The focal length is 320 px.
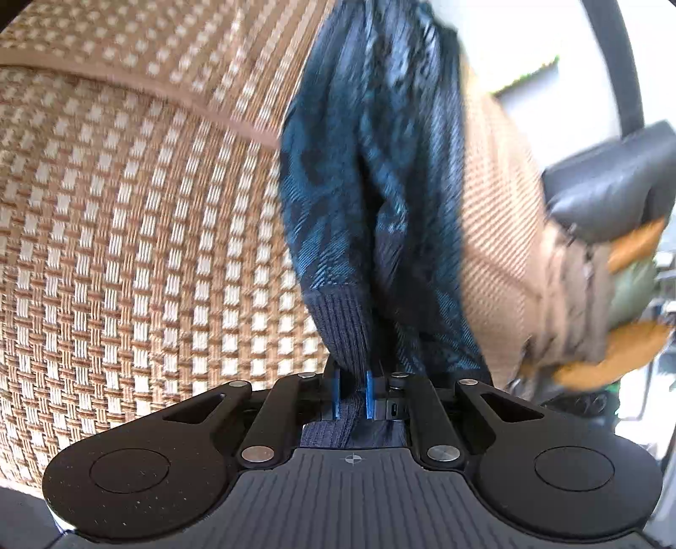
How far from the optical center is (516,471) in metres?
0.05

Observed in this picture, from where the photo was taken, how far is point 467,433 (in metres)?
0.07

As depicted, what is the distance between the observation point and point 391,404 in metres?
0.09

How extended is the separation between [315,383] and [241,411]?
0.03 m

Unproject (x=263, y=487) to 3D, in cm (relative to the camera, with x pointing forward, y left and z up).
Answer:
(5.1, 1.6, -4.0)

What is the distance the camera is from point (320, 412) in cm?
9.3

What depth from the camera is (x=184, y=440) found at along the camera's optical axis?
61 millimetres

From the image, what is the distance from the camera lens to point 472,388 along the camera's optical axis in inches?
3.19

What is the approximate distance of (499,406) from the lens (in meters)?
0.08

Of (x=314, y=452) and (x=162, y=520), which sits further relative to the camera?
(x=314, y=452)

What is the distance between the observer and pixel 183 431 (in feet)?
0.21

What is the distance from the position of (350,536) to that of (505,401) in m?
0.06

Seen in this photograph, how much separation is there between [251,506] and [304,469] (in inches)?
0.57

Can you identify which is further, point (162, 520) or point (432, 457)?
point (432, 457)

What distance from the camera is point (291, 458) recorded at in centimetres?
6.0

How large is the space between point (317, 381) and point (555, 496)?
0.256ft

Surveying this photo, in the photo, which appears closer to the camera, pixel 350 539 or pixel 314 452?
pixel 350 539

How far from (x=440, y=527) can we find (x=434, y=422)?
0.03 m

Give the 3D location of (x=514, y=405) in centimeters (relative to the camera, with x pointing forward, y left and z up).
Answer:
(7.5, -4.9, -3.4)

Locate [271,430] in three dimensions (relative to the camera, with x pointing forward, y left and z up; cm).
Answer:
(6.9, 1.8, -3.5)

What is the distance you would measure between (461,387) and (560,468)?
40mm
